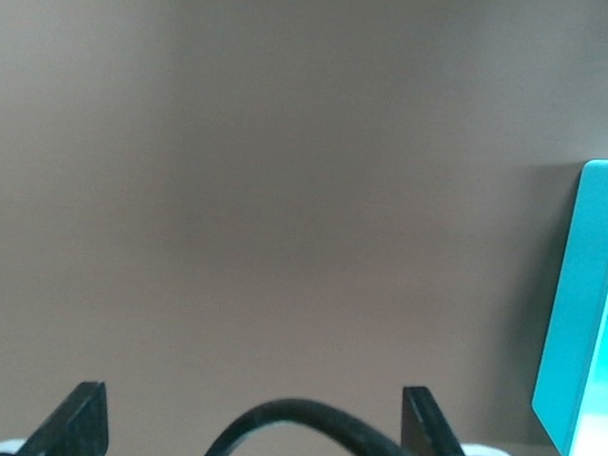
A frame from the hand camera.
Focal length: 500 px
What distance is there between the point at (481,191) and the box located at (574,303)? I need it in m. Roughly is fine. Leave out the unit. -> 0.14
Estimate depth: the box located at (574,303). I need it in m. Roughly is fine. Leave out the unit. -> 0.49
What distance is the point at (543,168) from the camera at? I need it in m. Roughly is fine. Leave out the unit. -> 0.49
